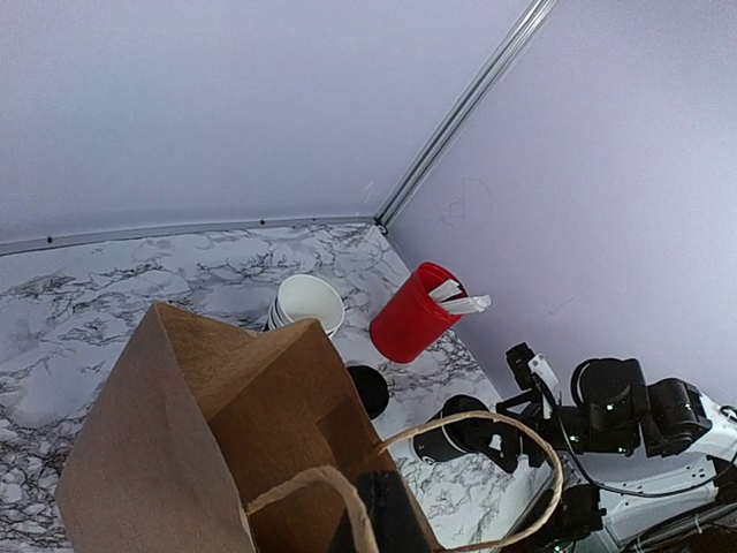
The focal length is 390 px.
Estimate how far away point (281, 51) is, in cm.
48.3
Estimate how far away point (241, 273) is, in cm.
62.5
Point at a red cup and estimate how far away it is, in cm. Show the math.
Pixel: (410, 322)
Edges: (396, 293), (439, 336)
Size in pixels = sqrt((439 - 396)^2 + (336 - 293)^2) = 61 px
Physical size ≈ 10.0 cm
Distance = focal length * physical size / size in pixels = 390 * 10.0 / 61 = 63.9 cm
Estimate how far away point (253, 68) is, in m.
0.482
